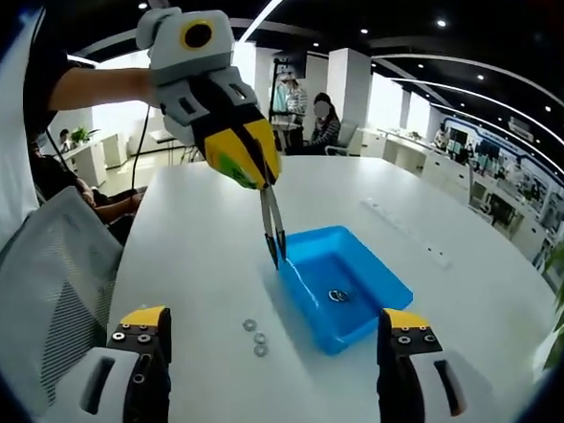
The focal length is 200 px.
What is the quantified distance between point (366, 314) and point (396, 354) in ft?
0.540

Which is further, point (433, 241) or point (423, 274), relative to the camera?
point (433, 241)

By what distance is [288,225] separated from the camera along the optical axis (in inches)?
15.64

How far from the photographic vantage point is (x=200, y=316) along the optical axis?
0.679 feet

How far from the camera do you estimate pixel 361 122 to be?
13.125 feet

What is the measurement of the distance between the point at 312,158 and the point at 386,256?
63.6cm

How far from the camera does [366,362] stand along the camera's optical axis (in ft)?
0.545

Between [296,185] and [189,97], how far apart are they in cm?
46.4

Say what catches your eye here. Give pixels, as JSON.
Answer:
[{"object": "tweezers", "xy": [272, 225]}]

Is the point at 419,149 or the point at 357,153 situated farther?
the point at 357,153

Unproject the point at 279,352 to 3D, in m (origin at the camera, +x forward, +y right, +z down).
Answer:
(0.179, -0.002, 0.151)

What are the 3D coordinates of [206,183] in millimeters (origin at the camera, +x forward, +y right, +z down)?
(550, -218, -83)

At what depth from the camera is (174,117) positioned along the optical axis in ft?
0.399

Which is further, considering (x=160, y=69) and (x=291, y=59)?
(x=291, y=59)

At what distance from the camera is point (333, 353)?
173 mm

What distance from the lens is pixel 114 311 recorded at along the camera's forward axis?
0.176 metres

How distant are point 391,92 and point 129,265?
6079 mm

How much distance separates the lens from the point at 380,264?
0.241 meters
